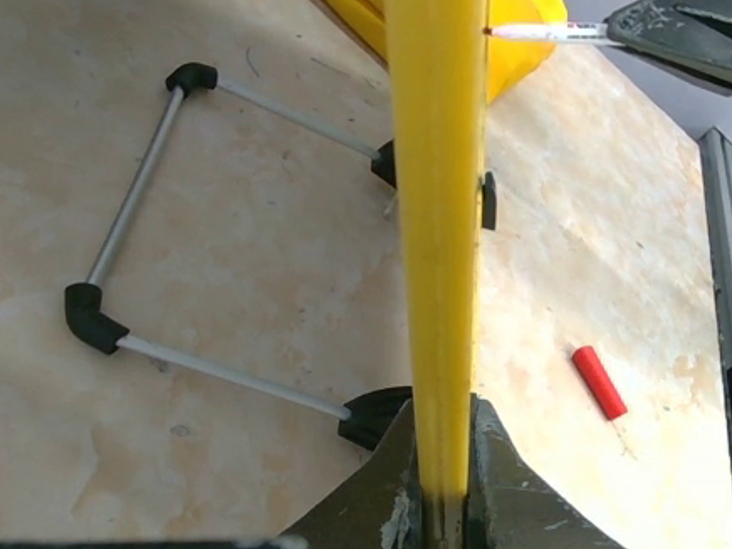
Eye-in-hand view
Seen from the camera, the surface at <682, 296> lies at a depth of 51.6 centimetres.
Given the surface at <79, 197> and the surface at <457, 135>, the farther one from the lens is the surface at <79, 197>.
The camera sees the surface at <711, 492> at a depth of 39.0 centimetres.
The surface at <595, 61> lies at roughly 70.6 centimetres from the camera.
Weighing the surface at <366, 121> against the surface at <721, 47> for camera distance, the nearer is the surface at <721, 47>.
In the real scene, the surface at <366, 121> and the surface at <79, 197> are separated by 17.8 centimetres, point to point.
